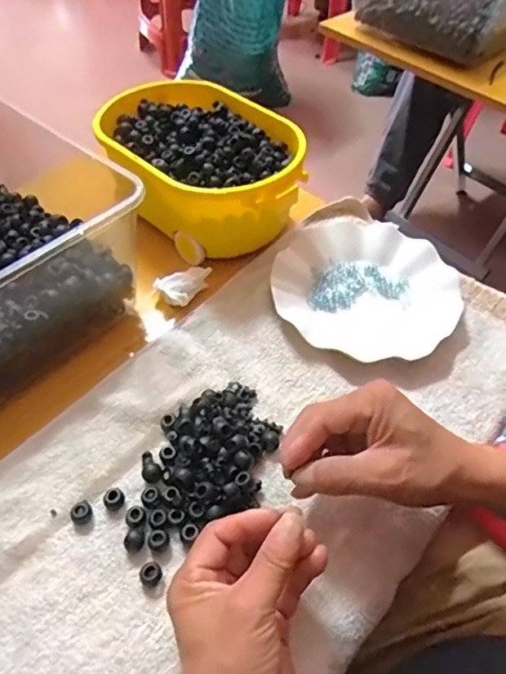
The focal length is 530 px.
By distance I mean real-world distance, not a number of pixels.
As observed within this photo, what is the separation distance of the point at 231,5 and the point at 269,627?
62.95 inches

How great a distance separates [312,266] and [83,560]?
35.1cm

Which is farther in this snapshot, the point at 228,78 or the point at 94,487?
the point at 228,78

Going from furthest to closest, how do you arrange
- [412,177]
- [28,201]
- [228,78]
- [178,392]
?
1. [228,78]
2. [412,177]
3. [28,201]
4. [178,392]

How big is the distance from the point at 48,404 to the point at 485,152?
47.29 inches

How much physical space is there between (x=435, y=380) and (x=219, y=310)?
0.215 meters

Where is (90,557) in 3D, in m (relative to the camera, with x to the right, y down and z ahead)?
(-0.118, 0.160, 0.386)

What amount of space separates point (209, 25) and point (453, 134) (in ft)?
2.693

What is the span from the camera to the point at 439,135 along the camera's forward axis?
1261 mm

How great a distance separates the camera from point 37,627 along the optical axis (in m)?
0.356

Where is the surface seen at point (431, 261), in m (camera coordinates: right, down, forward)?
(0.187, -0.079, 0.560)

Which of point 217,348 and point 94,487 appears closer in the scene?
point 94,487

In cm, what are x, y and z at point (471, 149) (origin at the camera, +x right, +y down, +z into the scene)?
(53.6, -46.0, 131.3)

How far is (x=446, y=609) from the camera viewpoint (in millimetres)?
414

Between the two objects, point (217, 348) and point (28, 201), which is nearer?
point (217, 348)

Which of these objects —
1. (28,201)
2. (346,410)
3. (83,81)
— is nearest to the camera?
(346,410)

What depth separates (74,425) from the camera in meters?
0.452

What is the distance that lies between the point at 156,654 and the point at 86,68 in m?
2.538

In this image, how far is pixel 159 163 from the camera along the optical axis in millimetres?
558

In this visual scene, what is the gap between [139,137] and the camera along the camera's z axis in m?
0.583

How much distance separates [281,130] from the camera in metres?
0.577

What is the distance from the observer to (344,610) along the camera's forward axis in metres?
0.366

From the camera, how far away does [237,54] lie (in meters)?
1.541
